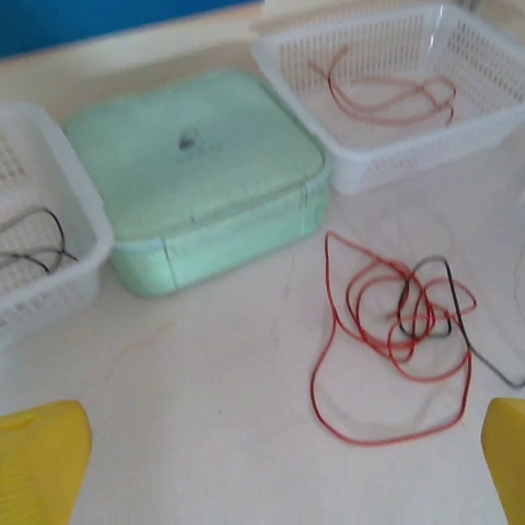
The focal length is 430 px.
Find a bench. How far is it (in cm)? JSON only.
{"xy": [201, 383], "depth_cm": 40.7}
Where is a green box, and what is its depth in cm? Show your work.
Location: (190, 164)
Endpoints: (106, 209), (309, 134)
Span in pixels = sqrt((309 - 106)^2 + (209 - 134)^2) = 216 px
Physical span: about 22.8 cm
Depth = focal length * physical span / span in pixels = 430 * 22.8 / 216 = 45.4 cm
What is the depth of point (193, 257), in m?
0.431
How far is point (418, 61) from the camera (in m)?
0.700
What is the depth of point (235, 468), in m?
0.366
